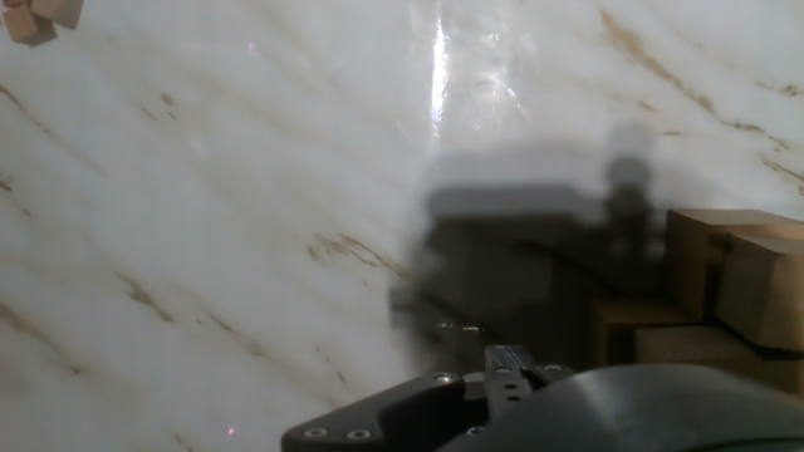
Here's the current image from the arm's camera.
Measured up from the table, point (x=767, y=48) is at 0 millimetres.
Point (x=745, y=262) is 84 millimetres above the table.
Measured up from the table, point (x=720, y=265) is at 63 millimetres.
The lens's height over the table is 390 millimetres.
